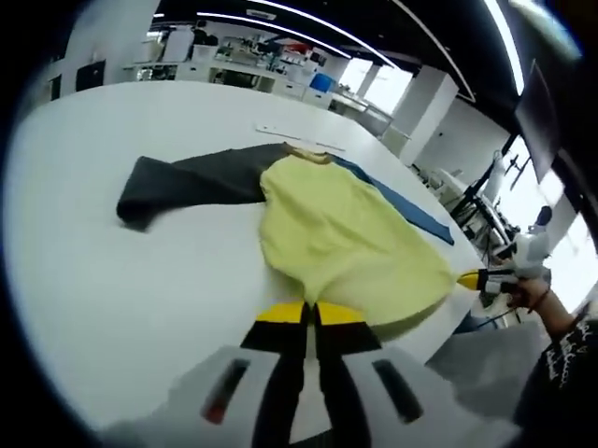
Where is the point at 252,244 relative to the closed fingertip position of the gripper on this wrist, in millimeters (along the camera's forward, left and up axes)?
(98, 62, 21)

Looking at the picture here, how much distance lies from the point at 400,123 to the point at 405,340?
16.182ft

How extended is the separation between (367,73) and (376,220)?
294.05 inches

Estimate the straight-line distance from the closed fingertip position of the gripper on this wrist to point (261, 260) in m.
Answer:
0.100

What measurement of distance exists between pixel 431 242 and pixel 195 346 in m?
0.504

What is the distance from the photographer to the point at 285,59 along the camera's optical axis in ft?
15.045

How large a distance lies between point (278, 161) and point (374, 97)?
6557 millimetres

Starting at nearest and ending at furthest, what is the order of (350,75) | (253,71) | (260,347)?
(260,347) < (253,71) < (350,75)

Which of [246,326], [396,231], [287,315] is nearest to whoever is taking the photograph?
[287,315]

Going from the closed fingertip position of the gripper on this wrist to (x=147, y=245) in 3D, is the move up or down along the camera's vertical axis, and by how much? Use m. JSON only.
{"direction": "up", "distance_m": 0.021}

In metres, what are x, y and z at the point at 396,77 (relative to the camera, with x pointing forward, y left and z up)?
(4.480, -2.753, 4.376)

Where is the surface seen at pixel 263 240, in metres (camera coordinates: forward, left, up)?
(0.232, 0.053, -0.026)

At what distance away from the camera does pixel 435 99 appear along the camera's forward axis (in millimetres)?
3098

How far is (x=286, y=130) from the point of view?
0.539 m

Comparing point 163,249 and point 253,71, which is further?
point 253,71

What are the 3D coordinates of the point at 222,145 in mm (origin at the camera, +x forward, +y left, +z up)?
(352, 172, 149)

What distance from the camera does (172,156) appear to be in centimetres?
26.9

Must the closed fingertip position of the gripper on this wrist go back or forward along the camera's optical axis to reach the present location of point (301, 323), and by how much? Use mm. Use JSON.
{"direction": "back", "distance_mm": 36}

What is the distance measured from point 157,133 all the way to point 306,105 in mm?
886

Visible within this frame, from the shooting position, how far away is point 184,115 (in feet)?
1.292

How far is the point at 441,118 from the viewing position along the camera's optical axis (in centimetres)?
352.8

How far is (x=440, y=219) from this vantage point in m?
0.565

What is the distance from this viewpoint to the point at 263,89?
88.31 inches

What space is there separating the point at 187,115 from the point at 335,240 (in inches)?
19.23

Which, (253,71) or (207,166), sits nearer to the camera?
(207,166)

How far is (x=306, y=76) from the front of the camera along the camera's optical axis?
6.686ft

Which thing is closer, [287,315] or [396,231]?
[287,315]
